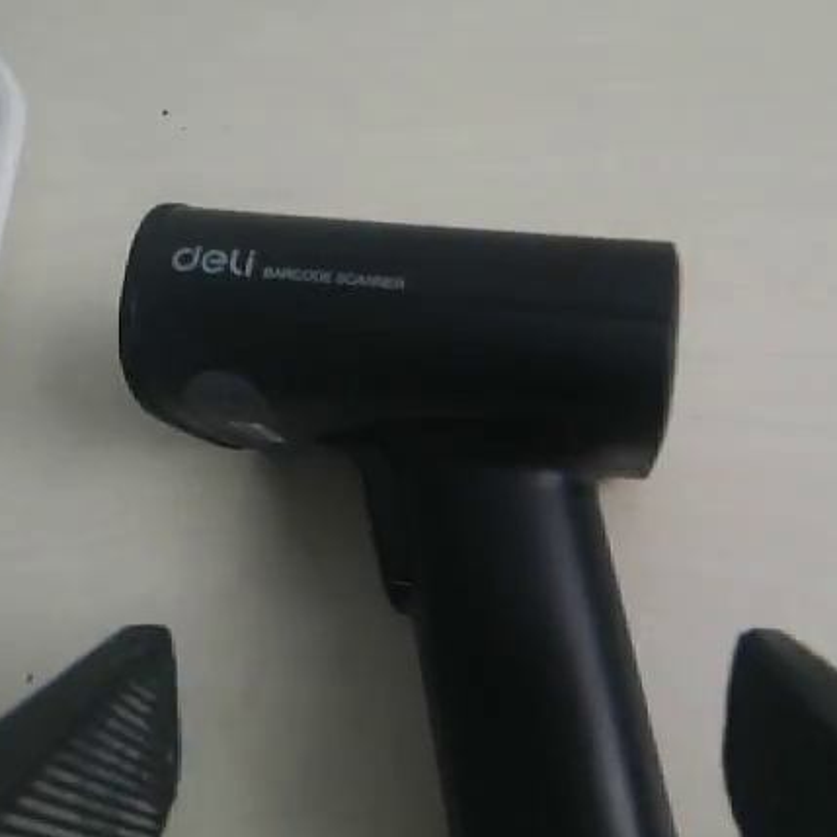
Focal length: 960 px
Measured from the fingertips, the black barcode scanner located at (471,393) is 0.061 meters away.
